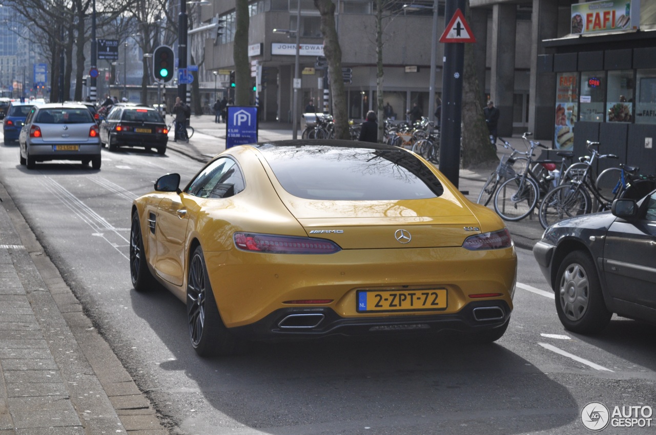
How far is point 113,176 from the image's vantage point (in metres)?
21.3

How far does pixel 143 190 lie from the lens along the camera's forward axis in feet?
59.6

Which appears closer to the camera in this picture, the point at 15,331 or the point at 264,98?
the point at 15,331

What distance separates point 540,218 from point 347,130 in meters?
16.6

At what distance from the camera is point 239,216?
561 centimetres

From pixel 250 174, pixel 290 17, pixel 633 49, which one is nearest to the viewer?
pixel 250 174

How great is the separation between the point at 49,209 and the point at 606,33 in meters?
14.0

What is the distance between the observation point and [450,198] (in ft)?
19.6

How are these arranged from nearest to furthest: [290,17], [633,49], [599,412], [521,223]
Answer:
[599,412], [521,223], [633,49], [290,17]

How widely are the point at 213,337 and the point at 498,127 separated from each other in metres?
40.0

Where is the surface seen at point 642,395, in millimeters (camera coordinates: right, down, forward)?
(1722, 975, 5301)

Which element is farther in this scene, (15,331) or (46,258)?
(46,258)

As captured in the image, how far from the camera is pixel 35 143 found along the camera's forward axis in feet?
73.5

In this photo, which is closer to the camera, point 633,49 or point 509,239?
point 509,239

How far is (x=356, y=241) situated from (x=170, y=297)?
3.21 metres

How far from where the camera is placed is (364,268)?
17.2 feet

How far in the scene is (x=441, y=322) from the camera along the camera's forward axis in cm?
540

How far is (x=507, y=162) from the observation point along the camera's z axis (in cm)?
1483

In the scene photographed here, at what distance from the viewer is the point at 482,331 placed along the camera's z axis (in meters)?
5.64

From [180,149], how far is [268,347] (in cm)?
2765

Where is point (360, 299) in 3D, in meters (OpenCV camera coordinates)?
(0.17, 0.45, 5.27)

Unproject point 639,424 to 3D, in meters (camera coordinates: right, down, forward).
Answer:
(1.54, 1.02, 4.78)

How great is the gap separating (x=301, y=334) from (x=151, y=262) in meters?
2.59
